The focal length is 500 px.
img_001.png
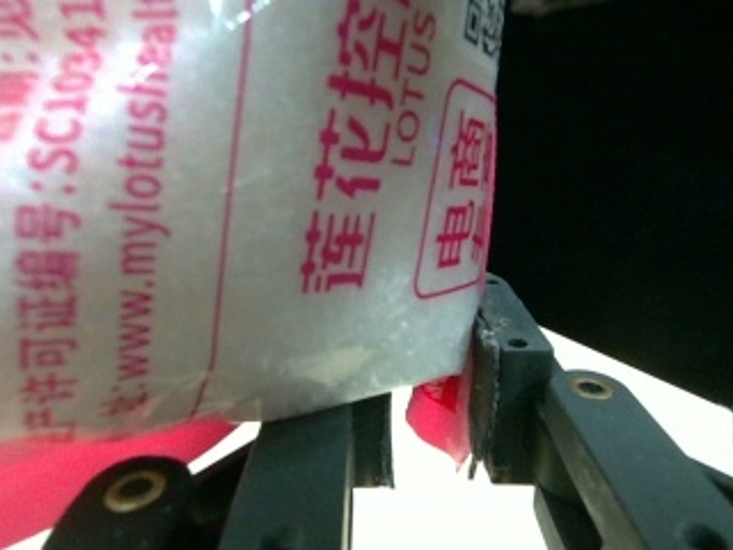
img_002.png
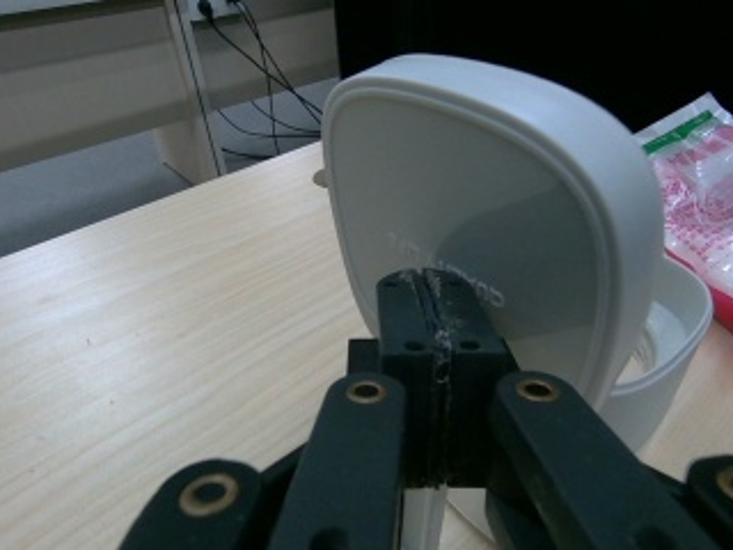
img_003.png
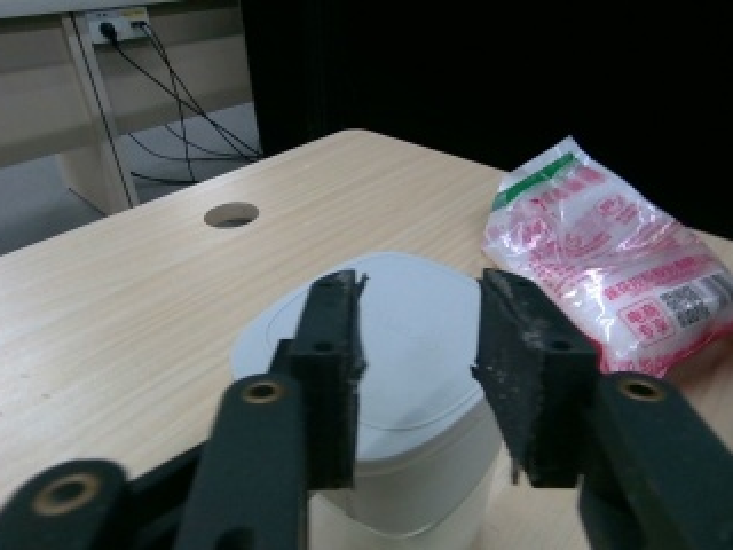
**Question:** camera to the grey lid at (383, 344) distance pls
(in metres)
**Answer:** 0.152m.

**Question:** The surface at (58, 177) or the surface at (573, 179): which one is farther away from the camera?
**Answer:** The surface at (58, 177).

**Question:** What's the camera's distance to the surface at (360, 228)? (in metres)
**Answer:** 0.455m.

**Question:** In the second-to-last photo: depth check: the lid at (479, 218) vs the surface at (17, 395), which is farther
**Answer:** The surface at (17, 395).

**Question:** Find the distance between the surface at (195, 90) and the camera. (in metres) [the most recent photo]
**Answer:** 1.638m.

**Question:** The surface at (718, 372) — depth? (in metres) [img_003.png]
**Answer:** 0.298m.

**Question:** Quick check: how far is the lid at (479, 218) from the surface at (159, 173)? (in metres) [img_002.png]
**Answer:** 2.237m.

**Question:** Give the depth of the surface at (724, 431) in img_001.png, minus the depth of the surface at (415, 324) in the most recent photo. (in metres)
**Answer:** 0.109m.

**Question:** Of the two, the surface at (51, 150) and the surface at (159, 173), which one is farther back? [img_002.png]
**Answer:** The surface at (159, 173).

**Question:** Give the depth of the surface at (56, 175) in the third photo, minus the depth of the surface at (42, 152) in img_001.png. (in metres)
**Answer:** 2.081m.

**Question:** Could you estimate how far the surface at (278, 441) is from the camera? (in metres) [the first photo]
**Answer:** 0.066m.

